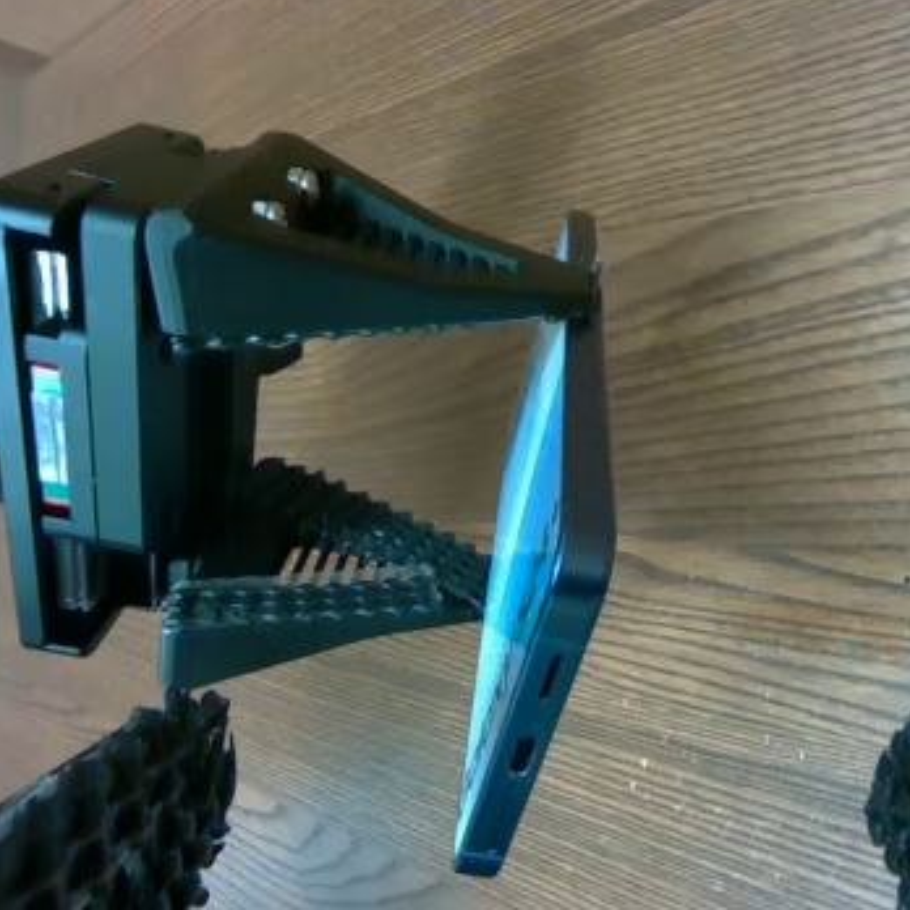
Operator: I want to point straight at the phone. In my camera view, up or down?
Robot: Head up to aim at the phone.
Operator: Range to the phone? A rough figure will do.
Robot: 0.11 m or so.
